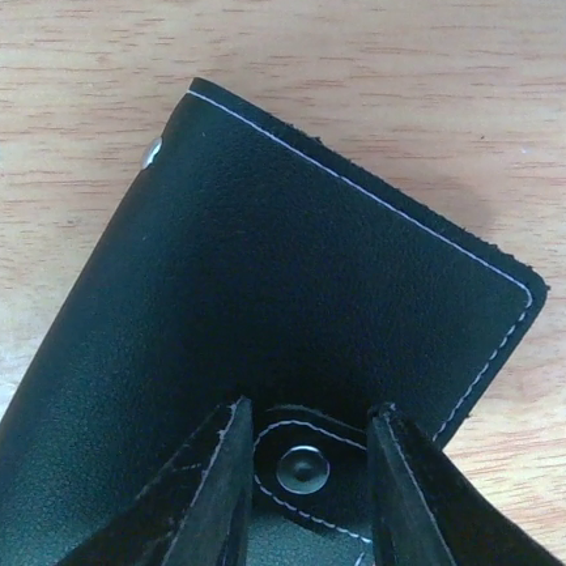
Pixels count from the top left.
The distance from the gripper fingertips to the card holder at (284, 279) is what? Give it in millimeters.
29
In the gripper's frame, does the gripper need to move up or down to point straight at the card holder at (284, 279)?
up
